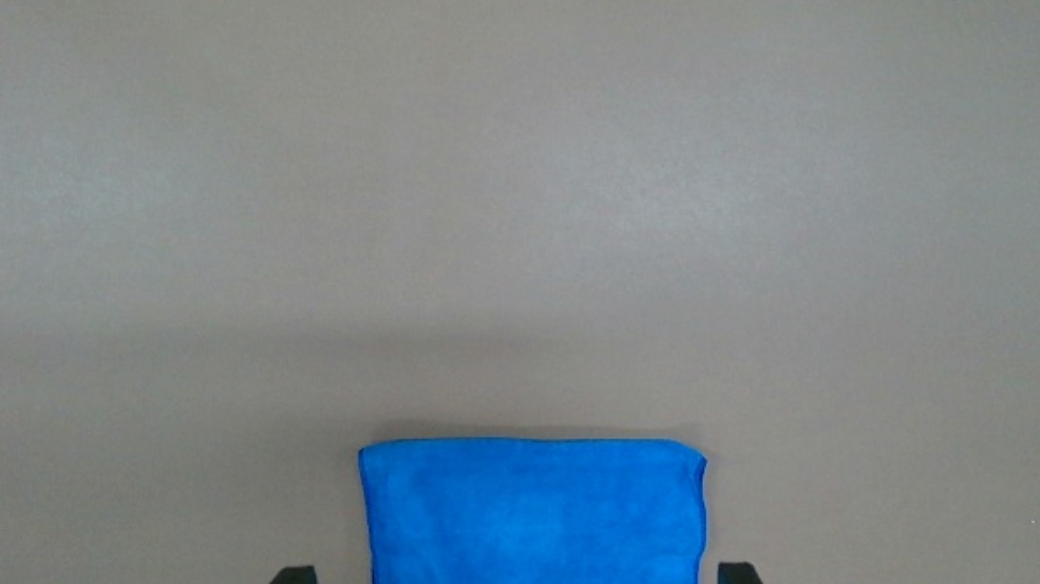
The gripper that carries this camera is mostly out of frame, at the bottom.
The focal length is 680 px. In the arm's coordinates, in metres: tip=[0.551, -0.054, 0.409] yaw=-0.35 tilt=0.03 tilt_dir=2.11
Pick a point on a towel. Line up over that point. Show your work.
Towel: pixel (533, 518)
Going straight down, the gripper lands at: (556, 351)
Offset right in the image ≈ -0.023 m
Offset up in the image ≈ -0.148 m
Image right, in the arm's axes = (cos(yaw), sin(yaw)) = (cos(-0.35), sin(-0.35)) = (0.939, -0.343)
Image up, in the arm's axes = (-sin(yaw), cos(yaw)) = (0.343, 0.939)
Move = offset right × image right + offset up × image up = -0.023 × (0.939, -0.343) + (-0.148) × (0.343, 0.939) = (-0.072, -0.131) m
Target = tip + move = (0.551, -0.054) + (-0.072, -0.131) = (0.479, -0.185) m
Length of the move = √((-0.072)² + (-0.131)²) = 0.149 m
Lined up before moving (within 0.02 m)? 0.149 ≥ 0.02, so no
